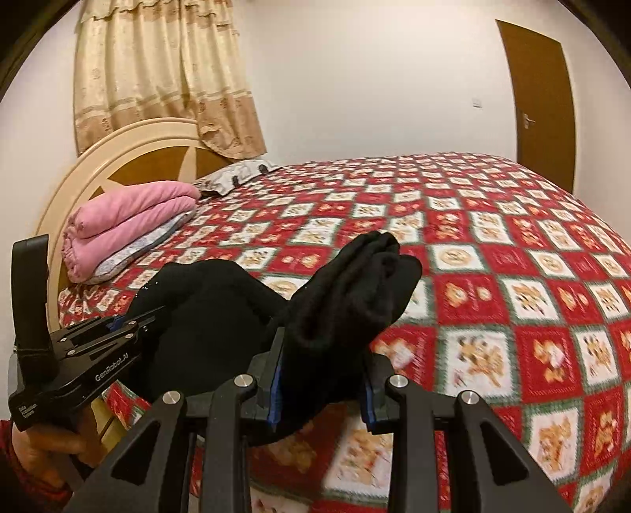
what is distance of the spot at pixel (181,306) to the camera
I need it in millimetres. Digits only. 191
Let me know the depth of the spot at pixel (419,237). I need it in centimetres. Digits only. 42.8
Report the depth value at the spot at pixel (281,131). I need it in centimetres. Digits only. 215.1
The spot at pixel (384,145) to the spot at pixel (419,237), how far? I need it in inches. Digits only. 78.3
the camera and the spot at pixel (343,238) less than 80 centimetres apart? yes
